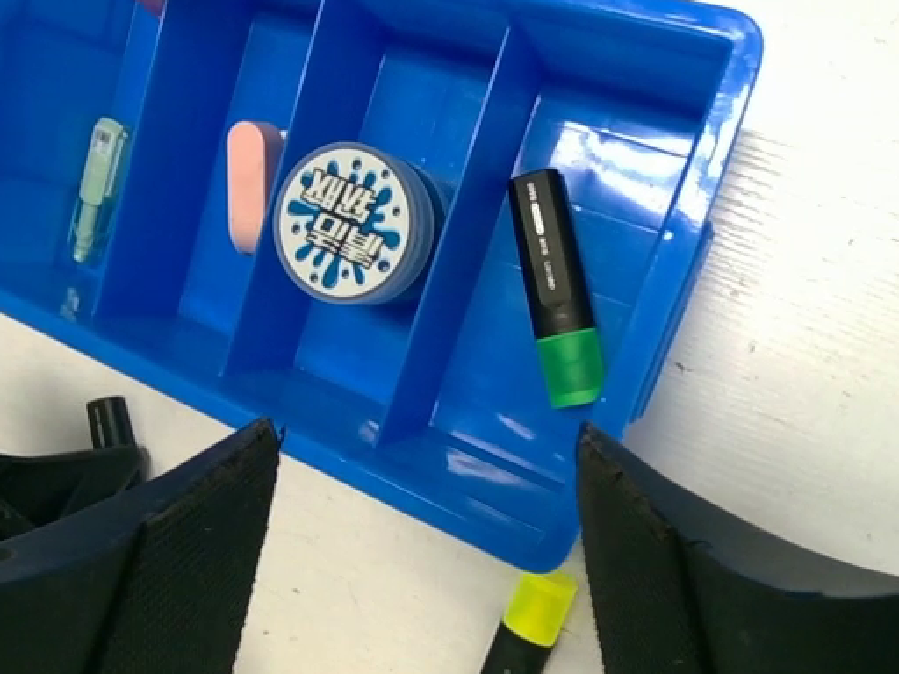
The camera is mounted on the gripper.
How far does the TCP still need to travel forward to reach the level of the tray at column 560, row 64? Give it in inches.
7.8
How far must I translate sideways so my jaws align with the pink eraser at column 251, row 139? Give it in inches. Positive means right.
-3.5
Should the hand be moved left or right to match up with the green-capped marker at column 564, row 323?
right
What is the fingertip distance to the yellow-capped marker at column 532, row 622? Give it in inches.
8.1
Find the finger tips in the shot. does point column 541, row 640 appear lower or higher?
lower
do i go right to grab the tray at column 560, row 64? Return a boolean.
true
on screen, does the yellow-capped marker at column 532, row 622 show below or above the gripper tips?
below
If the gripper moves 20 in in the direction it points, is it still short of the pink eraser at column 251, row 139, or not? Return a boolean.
false
